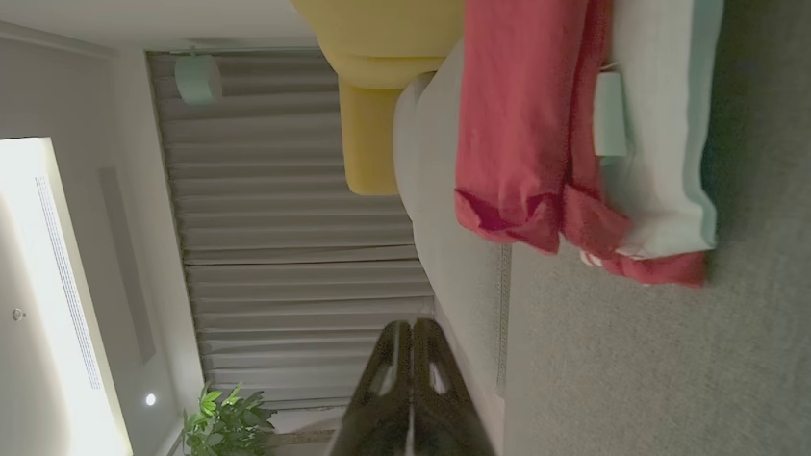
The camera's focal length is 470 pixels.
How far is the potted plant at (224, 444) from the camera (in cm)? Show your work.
Actual span ≈ 56.6 cm
Opposite edges: (186, 448), (267, 441)
Span in pixels = √((267 − 186)² + (448 − 441)²) = 81 px
Distance from the camera = focal length × actual span / span in pixels = 470 × 56.6 / 81 = 328.4 cm
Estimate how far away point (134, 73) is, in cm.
328.2
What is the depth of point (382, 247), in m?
3.860
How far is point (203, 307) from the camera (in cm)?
395.7
